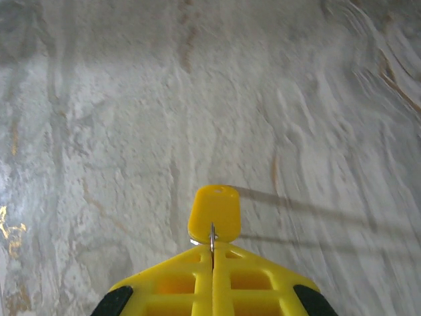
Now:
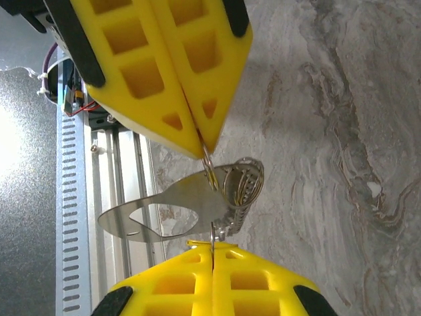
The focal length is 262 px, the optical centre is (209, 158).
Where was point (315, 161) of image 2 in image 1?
[316, 84]
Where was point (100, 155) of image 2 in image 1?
out of view
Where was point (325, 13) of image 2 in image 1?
out of view
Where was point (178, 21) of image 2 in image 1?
moved
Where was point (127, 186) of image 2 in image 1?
out of view
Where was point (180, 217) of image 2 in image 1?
[42, 303]
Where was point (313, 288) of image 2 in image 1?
on the gripper
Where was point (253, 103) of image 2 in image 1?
[155, 11]
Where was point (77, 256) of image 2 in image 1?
out of view
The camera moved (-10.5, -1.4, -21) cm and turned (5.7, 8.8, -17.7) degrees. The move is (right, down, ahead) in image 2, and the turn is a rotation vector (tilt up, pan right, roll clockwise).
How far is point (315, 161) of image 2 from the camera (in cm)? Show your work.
Same point in image 1: (316, 84)
Lens distortion: small
With the camera's turn undone = (316, 84) rotated by (-5.7, -8.8, 17.7) degrees = (283, 142)
Shift in x = 283 - 315 = -32 px
Pixels from centre = 283 - 209 = 74 px
Depth = (focal length × move right - pixels from centre × move ahead) / shift = (262 × (-10.5) - 74 × (-21)) / (-32) = (-2751 - (-1554)) / (-32) = -1197 / (-32) = 37.4 cm
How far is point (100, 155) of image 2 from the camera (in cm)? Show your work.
Same point in image 1: out of view, so can't triangulate
Estimated depth ≈ 36.6 cm
